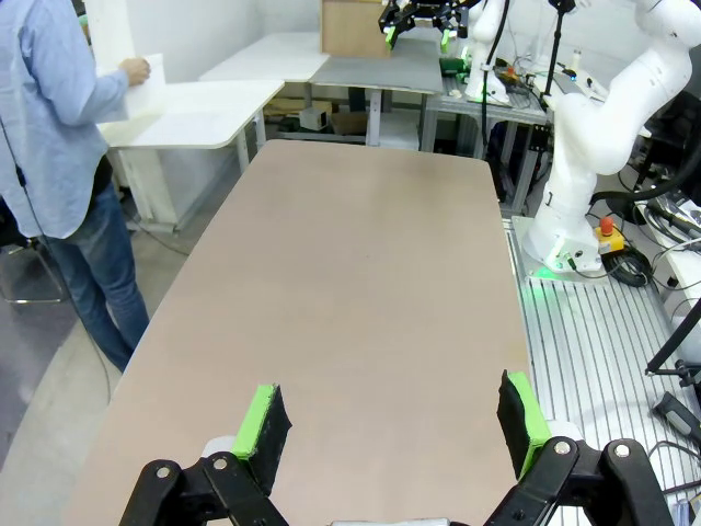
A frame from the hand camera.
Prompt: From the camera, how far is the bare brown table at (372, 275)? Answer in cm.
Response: 68

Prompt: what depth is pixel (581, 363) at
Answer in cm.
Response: 70

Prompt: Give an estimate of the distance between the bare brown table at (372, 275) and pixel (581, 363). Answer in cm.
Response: 46

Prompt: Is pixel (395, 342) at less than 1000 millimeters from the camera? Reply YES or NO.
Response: YES

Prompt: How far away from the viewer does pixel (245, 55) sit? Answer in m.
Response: 2.14

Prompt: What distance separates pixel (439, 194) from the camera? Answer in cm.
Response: 87

